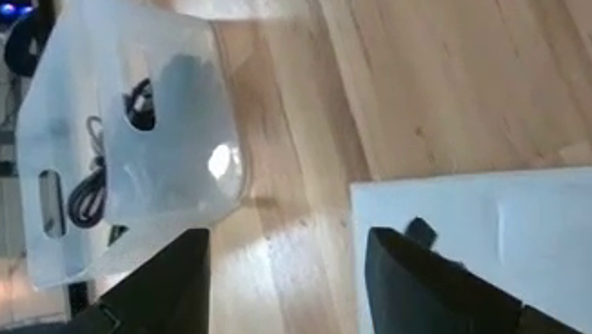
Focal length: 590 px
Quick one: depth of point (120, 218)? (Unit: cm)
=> 30 centimetres
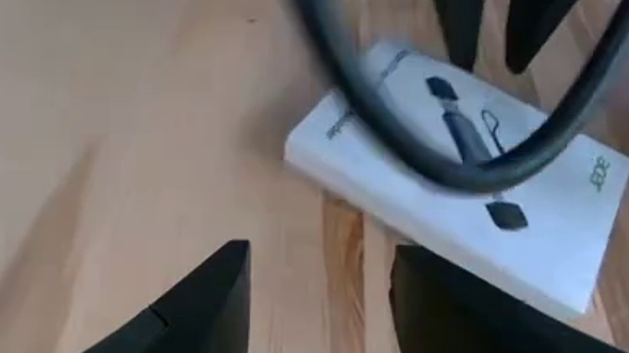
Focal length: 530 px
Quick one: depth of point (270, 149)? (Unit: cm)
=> 21 centimetres
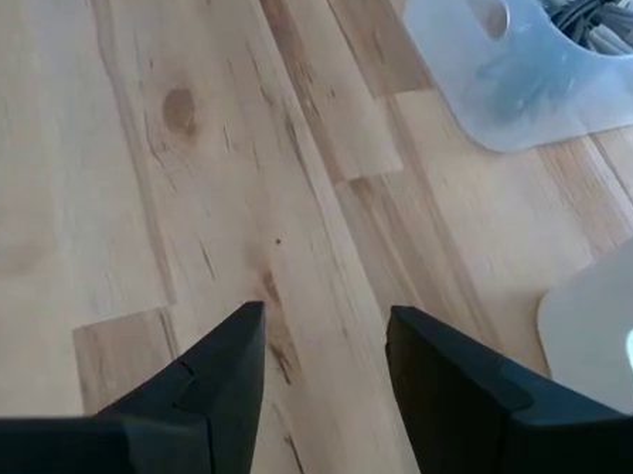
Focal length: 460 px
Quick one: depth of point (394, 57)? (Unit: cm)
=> 28 centimetres
